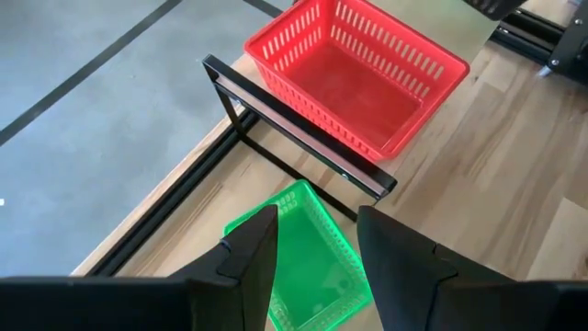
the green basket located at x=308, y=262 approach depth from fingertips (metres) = 0.21
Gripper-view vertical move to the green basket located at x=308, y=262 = down
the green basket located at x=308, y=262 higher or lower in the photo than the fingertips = lower
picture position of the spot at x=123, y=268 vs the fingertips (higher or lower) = lower
